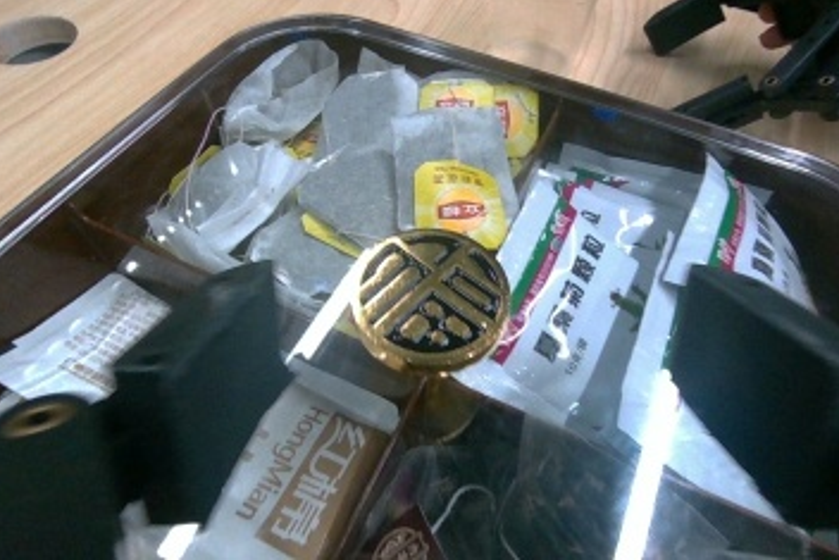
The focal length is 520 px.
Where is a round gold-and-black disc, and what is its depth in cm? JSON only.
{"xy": [430, 301], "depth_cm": 10.3}
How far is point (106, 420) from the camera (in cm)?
6.7
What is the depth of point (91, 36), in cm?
30.6
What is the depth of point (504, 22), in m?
0.33
